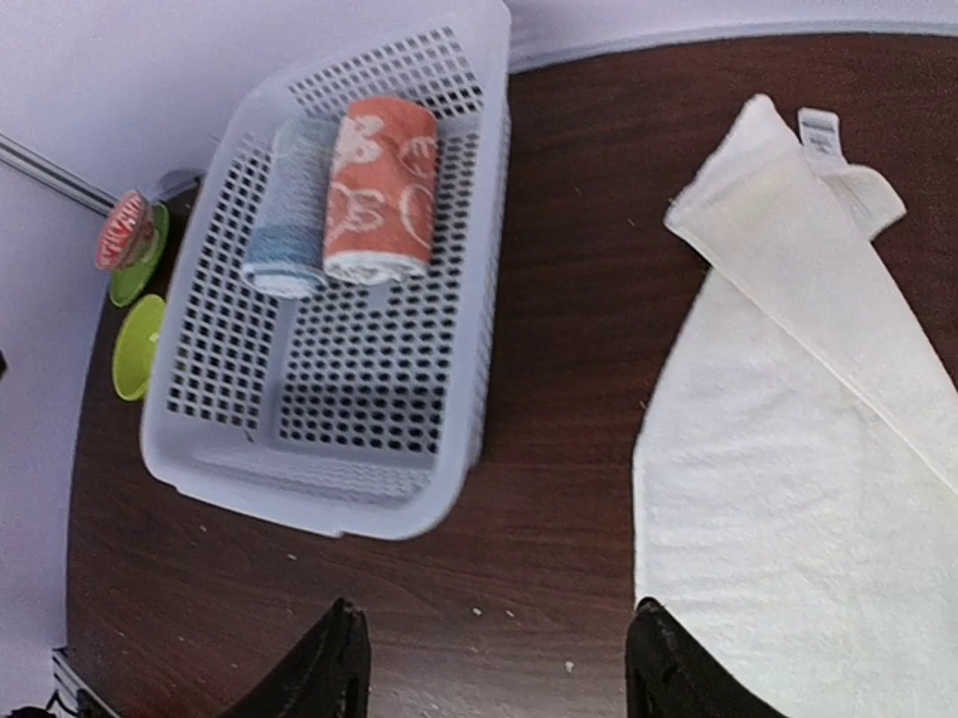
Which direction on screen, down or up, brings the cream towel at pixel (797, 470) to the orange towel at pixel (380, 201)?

up

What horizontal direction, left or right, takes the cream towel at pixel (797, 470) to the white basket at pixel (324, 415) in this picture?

left

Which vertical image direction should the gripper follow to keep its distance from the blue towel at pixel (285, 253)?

down

